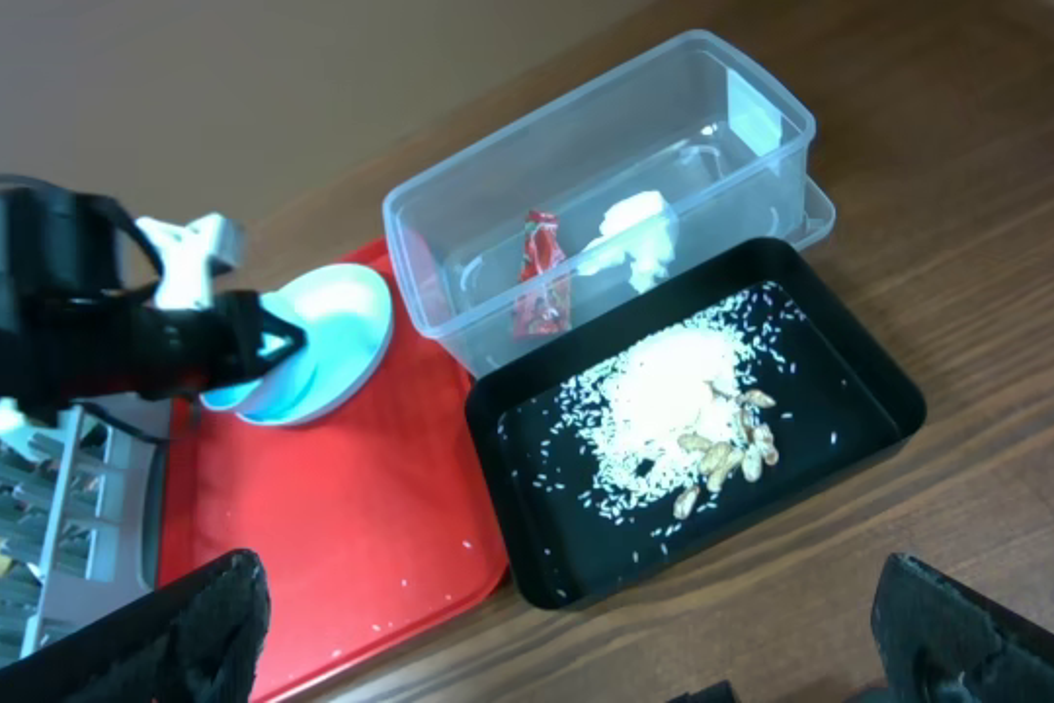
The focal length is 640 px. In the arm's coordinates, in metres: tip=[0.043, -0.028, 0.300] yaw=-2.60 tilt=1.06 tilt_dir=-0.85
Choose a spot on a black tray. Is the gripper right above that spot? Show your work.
Black tray: at (846, 393)
Where the gripper would land: below the picture
Error right in the picture ≈ 0.093 m
Error up in the picture ≈ 0.190 m
Picture right, in the arm's axes = (cos(yaw), sin(yaw)) = (cos(-2.60), sin(-2.60)) = (-0.857, -0.516)
Picture up, in the arm's axes = (-sin(yaw), cos(yaw)) = (0.516, -0.857)
Move = error right × picture right + error up × picture up = 0.093 × (-0.857, -0.516) + 0.190 × (0.516, -0.857) = (0.018, -0.211) m
Target = tip + move = (0.043, -0.028) + (0.018, -0.211) = (0.061, -0.239) m
Length of the move = √(0.018² + (-0.211)²) = 0.212 m
Lined up (within 0.02 m)? 0.212 ≥ 0.02, so no
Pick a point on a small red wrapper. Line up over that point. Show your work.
Small red wrapper: at (543, 309)
Where the gripper would land: below the picture
Error right in the picture ≈ -0.100 m
Error up in the picture ≈ 0.259 m
Picture right, in the arm's axes = (cos(yaw), sin(yaw)) = (cos(-2.60), sin(-2.60)) = (-0.857, -0.516)
Picture up, in the arm's axes = (-sin(yaw), cos(yaw)) = (0.516, -0.857)
Move = error right × picture right + error up × picture up = -0.100 × (-0.857, -0.516) + 0.259 × (0.516, -0.857) = (0.219, -0.170) m
Target = tip + move = (0.043, -0.028) + (0.219, -0.170) = (0.262, -0.198) m
Length of the move = √(0.219² + (-0.170)²) = 0.277 m
Lined up before moving (within 0.02 m)? 0.277 ≥ 0.02, so no
